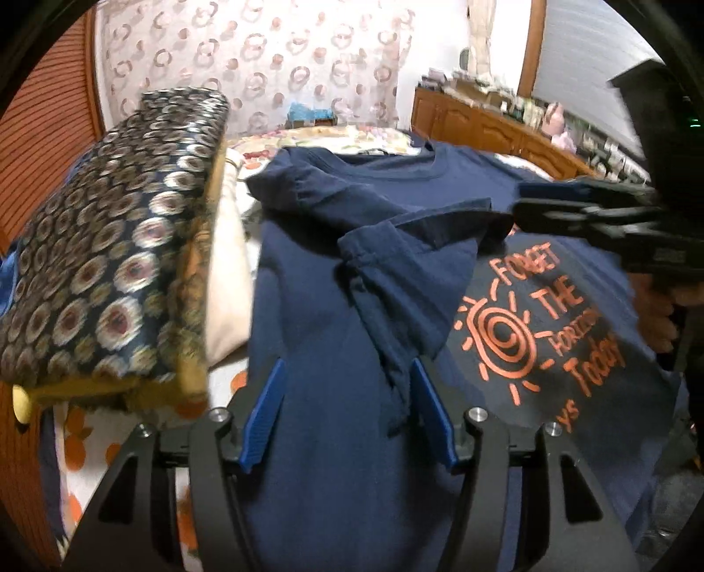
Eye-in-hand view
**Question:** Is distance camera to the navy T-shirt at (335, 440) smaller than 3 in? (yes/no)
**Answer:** no

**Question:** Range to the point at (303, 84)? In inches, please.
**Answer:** 59.1 in

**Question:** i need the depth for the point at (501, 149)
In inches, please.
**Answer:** 49.7 in

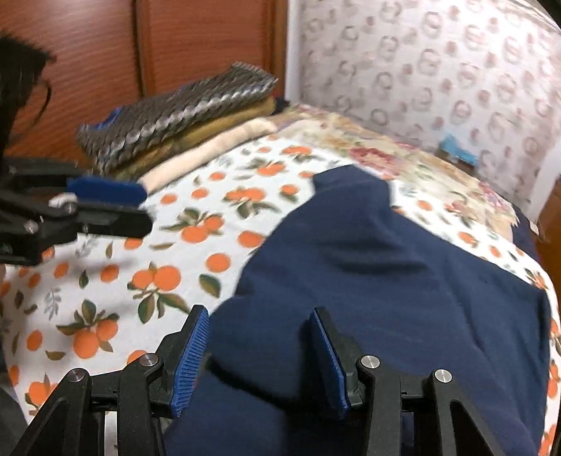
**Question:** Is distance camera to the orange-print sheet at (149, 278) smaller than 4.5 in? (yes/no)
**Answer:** no

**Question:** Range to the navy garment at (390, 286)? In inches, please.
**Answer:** 5.6 in

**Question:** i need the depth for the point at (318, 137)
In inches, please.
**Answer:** 45.5 in

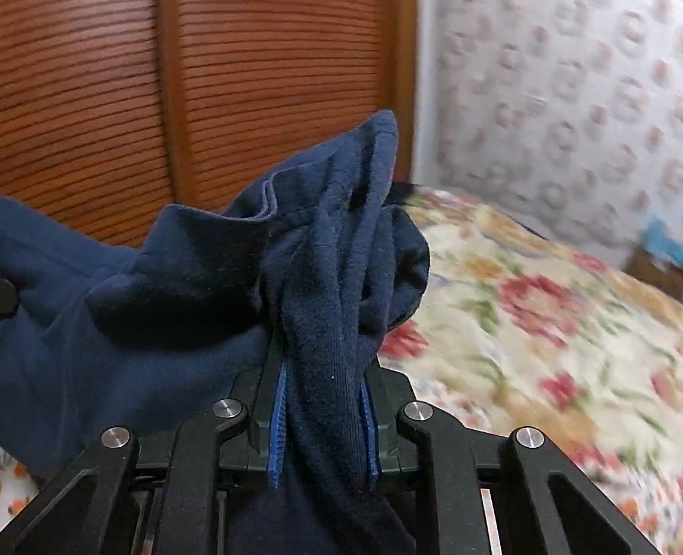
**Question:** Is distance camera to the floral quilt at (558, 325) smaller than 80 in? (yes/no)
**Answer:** yes

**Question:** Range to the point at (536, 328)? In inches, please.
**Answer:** 32.1 in

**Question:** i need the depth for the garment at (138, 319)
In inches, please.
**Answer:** 5.5 in

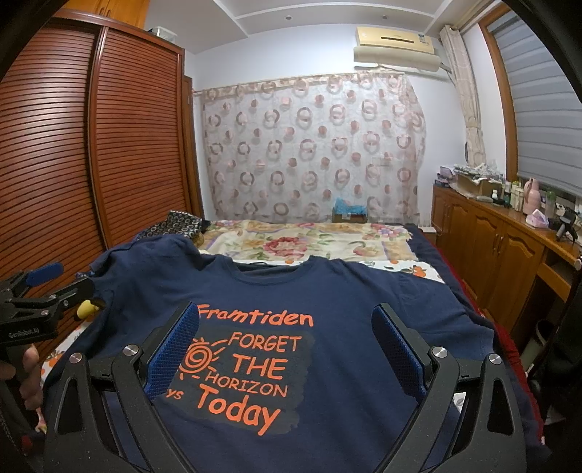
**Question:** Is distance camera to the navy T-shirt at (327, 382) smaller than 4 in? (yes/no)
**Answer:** no

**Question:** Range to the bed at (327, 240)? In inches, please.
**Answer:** 51.7 in

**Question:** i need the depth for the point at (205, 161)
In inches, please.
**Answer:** 88.3 in

